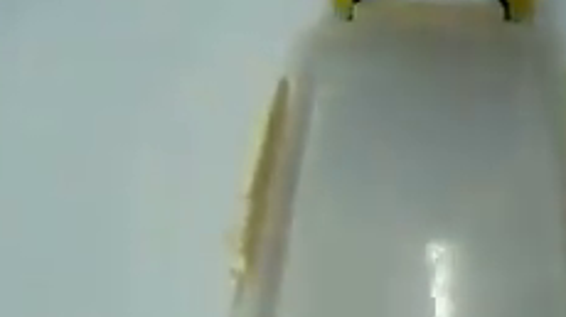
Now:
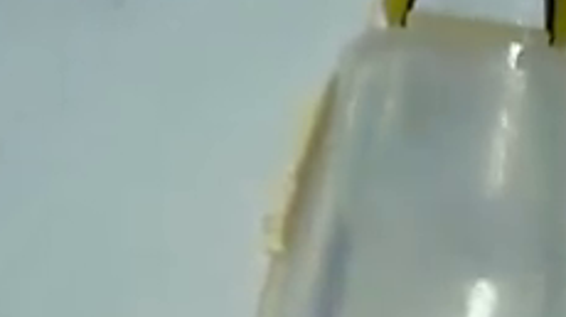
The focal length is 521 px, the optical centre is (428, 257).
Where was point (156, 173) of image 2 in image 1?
out of view
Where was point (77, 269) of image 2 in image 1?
[85, 36]
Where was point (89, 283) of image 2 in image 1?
[99, 38]
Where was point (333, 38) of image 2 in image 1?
out of view
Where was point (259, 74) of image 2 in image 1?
out of view
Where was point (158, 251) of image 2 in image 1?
out of view
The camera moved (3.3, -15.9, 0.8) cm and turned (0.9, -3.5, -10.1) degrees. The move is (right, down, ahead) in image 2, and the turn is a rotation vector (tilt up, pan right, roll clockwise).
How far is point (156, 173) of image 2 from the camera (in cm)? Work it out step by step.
Same point in image 1: out of view, so can't triangulate
Depth by eye ~ 26.5 cm
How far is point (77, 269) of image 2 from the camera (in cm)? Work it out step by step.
Same point in image 1: (85, 36)
Lens distortion: too large to triangulate
Depth by eye ~ 23.4 cm
